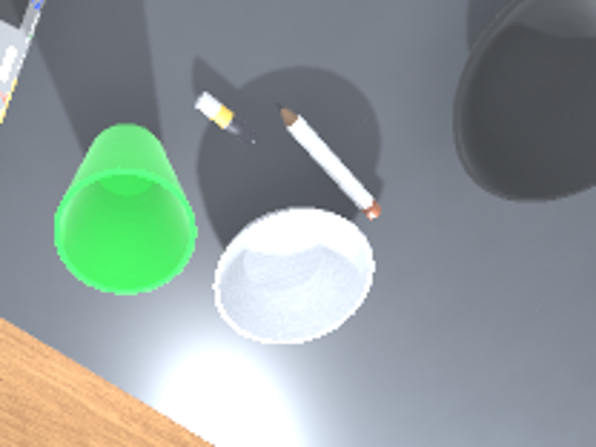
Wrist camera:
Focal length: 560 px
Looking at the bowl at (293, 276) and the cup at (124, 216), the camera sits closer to the cup.
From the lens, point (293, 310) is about 0.438 metres away.
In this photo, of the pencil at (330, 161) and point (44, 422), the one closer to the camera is the pencil at (330, 161).
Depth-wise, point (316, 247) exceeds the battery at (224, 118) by 0.070 metres.
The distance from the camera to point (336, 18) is 0.362 metres.
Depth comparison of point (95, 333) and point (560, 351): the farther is point (560, 351).
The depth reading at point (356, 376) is 0.509 metres.
